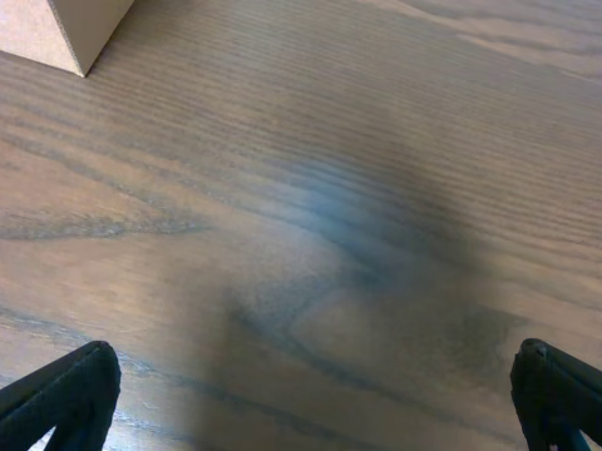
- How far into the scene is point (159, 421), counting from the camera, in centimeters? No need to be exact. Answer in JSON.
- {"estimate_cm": 15}
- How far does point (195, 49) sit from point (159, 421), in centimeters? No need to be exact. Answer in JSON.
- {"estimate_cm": 18}
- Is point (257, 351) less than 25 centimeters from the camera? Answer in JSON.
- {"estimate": true}
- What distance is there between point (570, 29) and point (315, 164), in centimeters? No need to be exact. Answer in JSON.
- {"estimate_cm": 23}
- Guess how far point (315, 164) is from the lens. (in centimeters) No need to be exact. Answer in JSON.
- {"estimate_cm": 21}
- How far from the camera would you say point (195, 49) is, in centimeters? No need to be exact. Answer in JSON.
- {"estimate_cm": 22}
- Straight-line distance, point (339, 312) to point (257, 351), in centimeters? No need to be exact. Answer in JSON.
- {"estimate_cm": 4}
